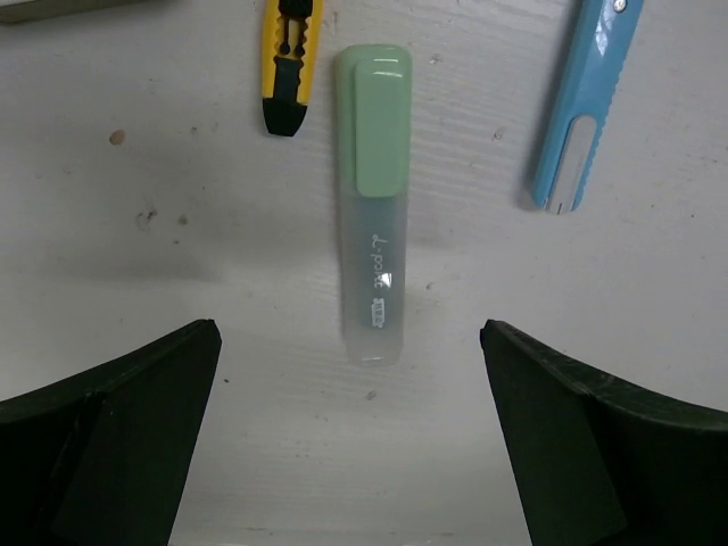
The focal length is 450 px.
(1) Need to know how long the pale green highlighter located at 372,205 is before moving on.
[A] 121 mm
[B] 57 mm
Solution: [A]
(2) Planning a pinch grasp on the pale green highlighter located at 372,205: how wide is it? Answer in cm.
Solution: 2.4 cm
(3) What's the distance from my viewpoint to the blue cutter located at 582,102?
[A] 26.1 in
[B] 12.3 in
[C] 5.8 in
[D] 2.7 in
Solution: [C]
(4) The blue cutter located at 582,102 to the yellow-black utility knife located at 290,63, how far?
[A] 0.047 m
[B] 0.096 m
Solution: [B]
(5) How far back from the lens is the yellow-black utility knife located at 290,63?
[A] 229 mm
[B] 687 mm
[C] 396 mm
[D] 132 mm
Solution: [D]
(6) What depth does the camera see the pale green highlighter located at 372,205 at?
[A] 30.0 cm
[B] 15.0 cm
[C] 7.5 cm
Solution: [B]
